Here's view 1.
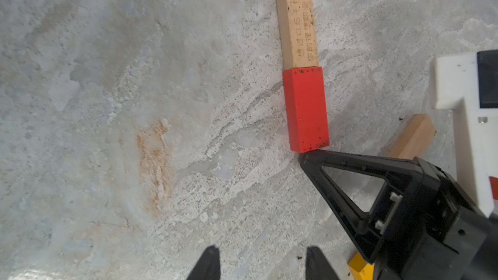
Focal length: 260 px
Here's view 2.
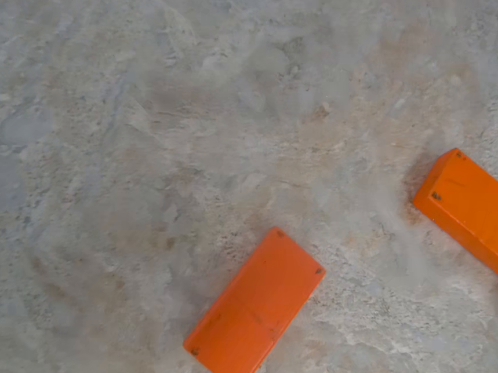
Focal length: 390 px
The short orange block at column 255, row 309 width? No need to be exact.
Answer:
3cm
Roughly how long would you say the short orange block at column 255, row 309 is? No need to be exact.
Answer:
6cm
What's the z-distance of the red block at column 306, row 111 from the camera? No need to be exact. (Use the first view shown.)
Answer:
19cm
